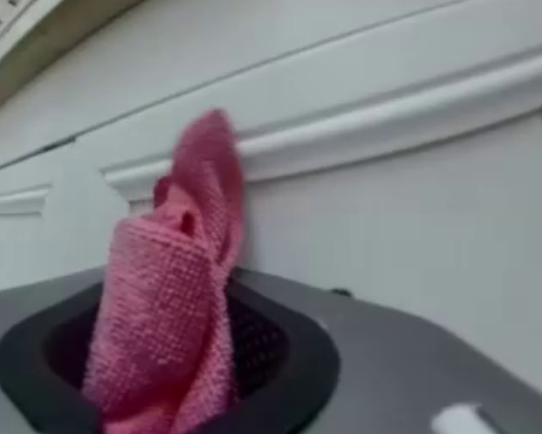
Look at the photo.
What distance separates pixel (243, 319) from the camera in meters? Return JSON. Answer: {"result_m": 0.089}
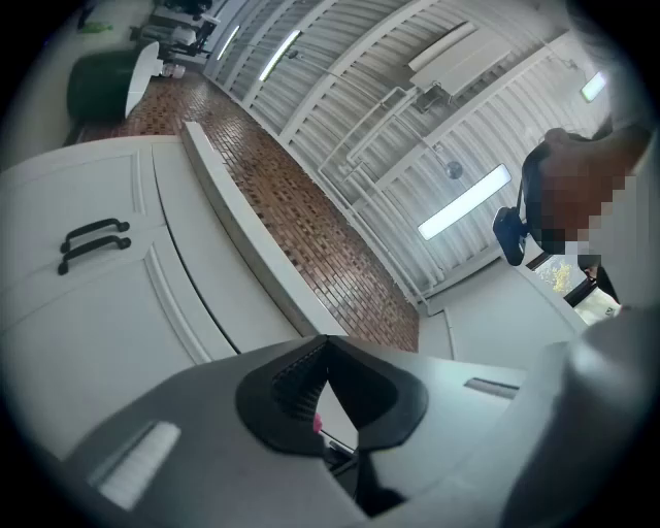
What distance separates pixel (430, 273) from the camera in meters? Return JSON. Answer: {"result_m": 1.856}
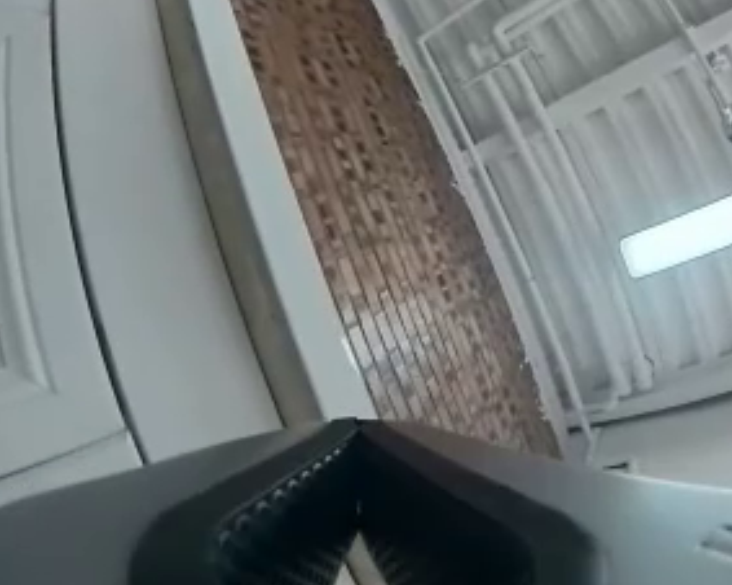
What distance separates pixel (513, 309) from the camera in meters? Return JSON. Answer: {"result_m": 1.860}
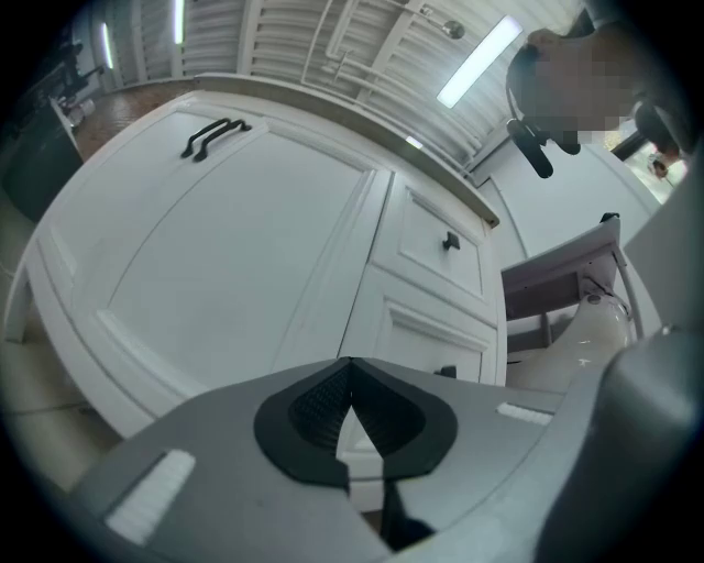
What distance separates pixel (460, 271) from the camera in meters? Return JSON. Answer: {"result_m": 0.264}
